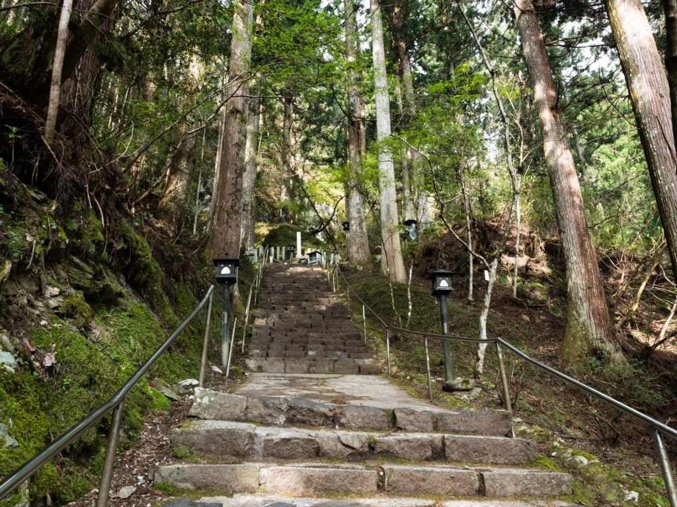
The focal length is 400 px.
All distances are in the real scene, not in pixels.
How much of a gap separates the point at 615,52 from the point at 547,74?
390 cm

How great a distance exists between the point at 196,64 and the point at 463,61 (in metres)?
11.7

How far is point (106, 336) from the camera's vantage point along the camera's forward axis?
3.36 metres

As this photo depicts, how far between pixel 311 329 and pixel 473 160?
15.2 feet

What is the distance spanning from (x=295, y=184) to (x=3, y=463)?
21147mm

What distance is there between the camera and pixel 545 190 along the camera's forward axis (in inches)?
447

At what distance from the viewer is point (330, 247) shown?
2233 centimetres

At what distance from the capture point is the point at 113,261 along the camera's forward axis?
4266 millimetres

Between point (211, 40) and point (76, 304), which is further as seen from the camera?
point (211, 40)

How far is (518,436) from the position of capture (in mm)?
3672

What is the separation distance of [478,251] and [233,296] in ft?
22.9

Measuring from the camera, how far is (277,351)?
7406mm

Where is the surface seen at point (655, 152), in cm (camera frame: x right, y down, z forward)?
(348, -112, 445)

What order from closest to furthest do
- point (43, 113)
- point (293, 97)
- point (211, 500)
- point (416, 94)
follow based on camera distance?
1. point (211, 500)
2. point (43, 113)
3. point (293, 97)
4. point (416, 94)

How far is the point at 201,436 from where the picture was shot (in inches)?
117

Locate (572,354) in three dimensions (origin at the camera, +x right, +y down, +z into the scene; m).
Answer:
(4.01, 1.73, 6.95)

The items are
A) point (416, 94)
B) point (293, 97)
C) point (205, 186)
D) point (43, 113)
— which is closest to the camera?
point (43, 113)

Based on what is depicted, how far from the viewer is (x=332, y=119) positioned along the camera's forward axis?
62.7 feet

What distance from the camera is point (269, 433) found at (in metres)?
3.11

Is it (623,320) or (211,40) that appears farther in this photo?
(623,320)

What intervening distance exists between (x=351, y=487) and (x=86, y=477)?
1633mm

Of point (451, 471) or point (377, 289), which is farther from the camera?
point (377, 289)

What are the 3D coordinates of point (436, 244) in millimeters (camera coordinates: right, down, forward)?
(3049, -279, 12656)
